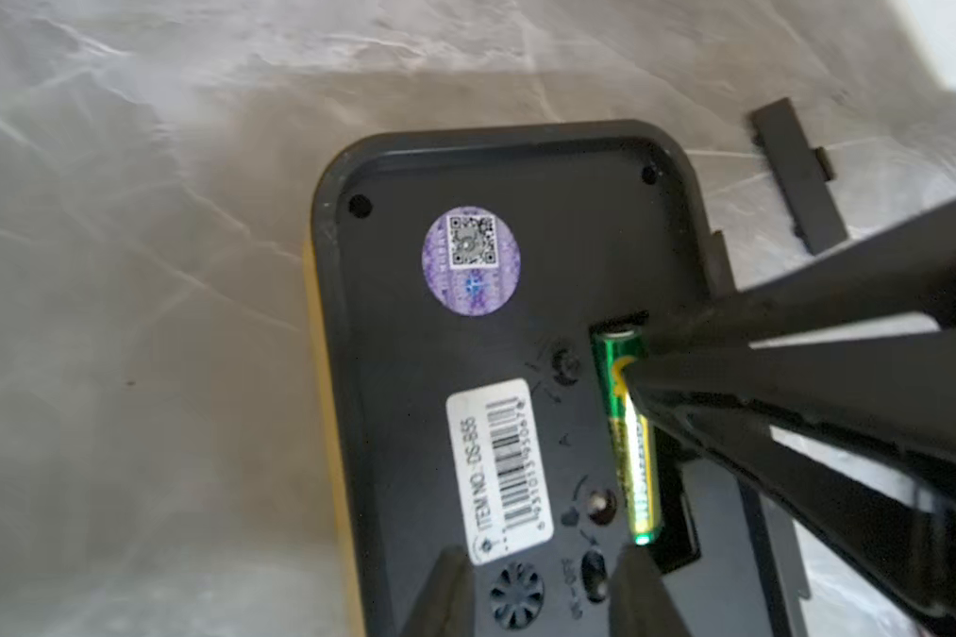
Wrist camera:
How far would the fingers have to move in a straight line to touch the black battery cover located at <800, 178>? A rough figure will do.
About 7 inches.
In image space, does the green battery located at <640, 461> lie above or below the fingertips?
In the image, the green battery located at <640, 461> is above the fingertips.
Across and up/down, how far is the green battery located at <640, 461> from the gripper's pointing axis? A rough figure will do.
It's 1 inch right and 1 inch down in the gripper's frame.
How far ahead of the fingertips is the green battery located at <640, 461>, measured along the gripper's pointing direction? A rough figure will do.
About 2 inches.
